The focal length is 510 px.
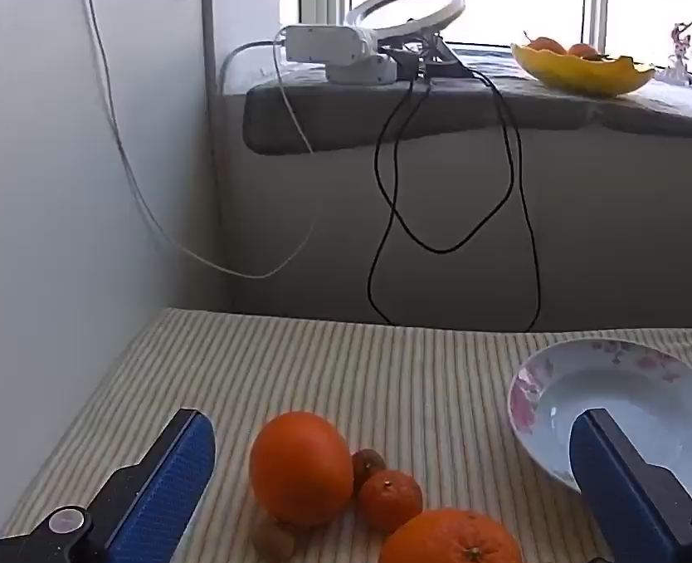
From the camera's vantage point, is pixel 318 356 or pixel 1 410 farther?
pixel 318 356

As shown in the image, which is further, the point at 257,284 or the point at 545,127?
the point at 257,284

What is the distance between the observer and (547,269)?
2.099 feet

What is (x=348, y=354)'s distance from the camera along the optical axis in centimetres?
44.4

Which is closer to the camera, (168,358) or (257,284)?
(168,358)

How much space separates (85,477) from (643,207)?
2.206 ft

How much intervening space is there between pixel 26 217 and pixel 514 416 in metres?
0.372

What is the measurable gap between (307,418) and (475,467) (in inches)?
4.81

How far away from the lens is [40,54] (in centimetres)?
30.3

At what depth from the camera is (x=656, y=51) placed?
42.47 inches

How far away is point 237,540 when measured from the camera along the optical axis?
0.282 m

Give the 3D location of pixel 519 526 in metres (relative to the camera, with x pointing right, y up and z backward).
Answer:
(0.105, -0.154, -0.280)

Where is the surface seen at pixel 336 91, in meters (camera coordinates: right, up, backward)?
(-0.014, 0.224, -0.578)

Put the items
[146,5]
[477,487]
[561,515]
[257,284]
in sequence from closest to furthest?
[561,515]
[477,487]
[146,5]
[257,284]

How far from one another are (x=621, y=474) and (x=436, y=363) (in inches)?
13.75

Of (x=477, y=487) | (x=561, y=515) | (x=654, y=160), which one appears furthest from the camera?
(x=654, y=160)

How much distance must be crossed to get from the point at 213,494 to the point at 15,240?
8.78 inches

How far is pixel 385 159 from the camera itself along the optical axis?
1.944ft

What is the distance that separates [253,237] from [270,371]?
0.286m

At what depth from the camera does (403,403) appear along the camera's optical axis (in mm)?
385

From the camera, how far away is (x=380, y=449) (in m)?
0.349

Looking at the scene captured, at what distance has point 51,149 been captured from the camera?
336 mm

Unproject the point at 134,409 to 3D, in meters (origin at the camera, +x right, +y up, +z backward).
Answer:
(-0.175, -0.104, -0.384)
